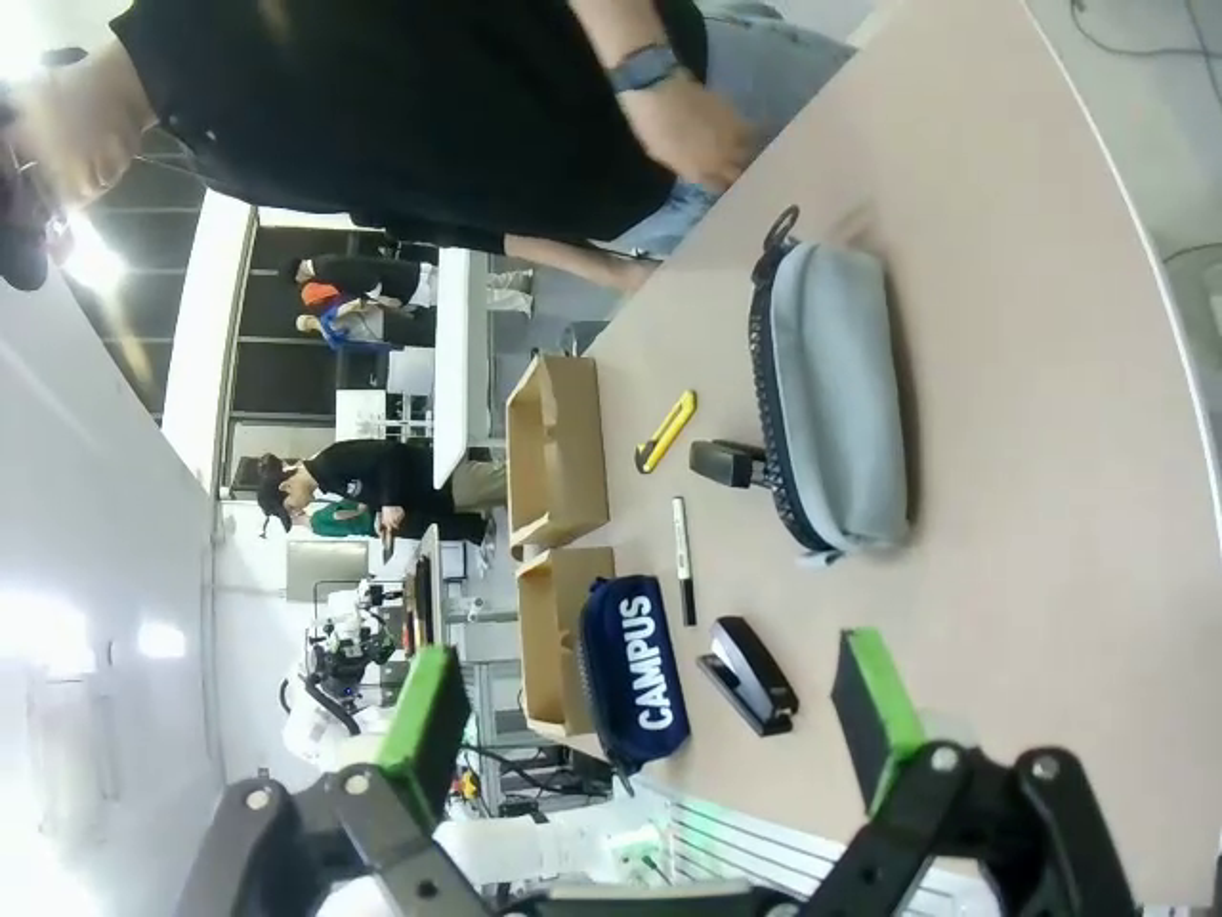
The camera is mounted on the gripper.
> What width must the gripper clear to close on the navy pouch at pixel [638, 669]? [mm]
About 100 mm
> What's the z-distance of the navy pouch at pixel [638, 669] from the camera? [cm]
About 72.5 cm
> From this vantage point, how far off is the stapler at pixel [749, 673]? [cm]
About 55.2 cm
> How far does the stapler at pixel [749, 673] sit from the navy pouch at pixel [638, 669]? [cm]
About 19.9 cm
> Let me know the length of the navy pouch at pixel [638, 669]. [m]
About 0.208 m
